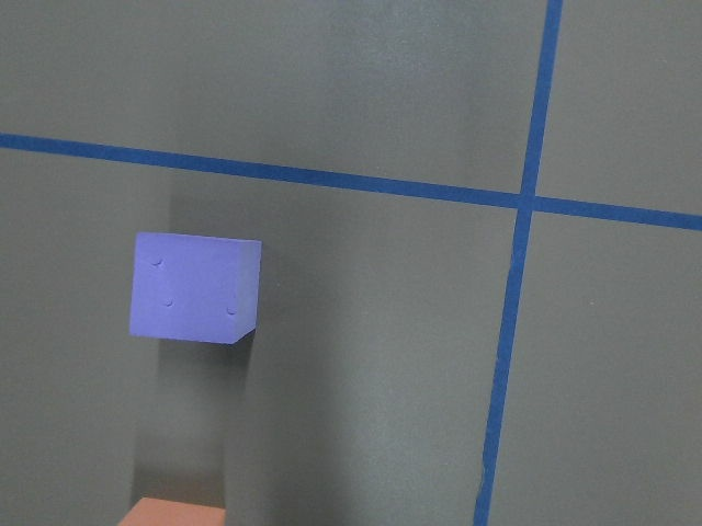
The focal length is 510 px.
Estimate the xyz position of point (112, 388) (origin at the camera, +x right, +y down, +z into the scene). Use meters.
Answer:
(-0.170, 0.091, 0.360)

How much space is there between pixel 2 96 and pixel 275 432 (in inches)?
12.01

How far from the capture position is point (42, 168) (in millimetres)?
355

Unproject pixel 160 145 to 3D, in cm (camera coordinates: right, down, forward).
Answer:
(-13.3, -8.1, 35.2)

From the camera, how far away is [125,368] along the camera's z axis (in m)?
0.359

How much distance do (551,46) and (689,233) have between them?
0.158 metres

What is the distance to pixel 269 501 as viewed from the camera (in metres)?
0.359

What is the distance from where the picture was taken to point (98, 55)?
351 millimetres

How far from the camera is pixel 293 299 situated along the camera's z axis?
0.353 m

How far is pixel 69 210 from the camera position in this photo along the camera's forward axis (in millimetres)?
356

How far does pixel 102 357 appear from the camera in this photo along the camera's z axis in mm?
359

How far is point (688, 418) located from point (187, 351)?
13.82 inches

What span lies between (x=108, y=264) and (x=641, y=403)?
38.3cm

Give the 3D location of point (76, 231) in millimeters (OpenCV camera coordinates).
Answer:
(-194, -21, 356)

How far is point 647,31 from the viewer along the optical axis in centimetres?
33.7

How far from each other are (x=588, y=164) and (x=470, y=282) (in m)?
0.112

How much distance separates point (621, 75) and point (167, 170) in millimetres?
316

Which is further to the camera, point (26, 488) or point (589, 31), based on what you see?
point (26, 488)

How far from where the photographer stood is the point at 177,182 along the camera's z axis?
0.353m
